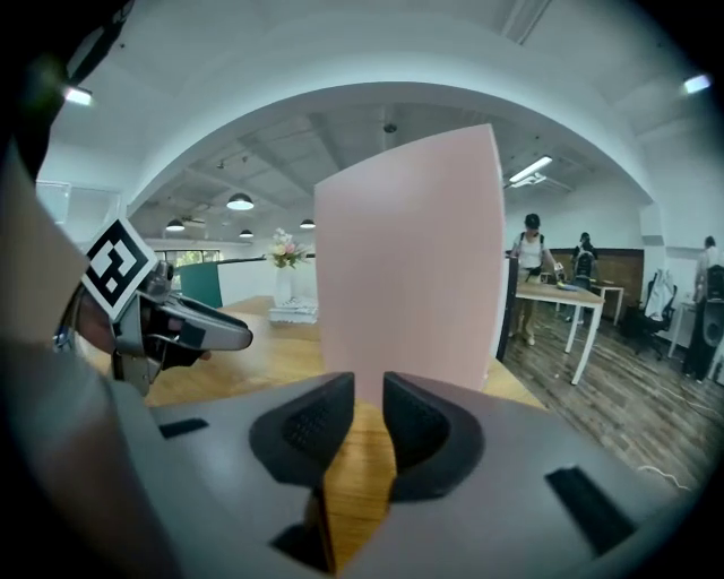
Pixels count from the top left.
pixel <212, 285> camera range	94.0 cm
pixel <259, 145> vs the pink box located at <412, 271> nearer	The pink box located at <412, 271>
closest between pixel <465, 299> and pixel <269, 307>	Pixel <465, 299>
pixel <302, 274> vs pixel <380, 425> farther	Pixel <302, 274>
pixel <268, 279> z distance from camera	88.9 cm
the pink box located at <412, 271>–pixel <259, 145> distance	425.1 cm
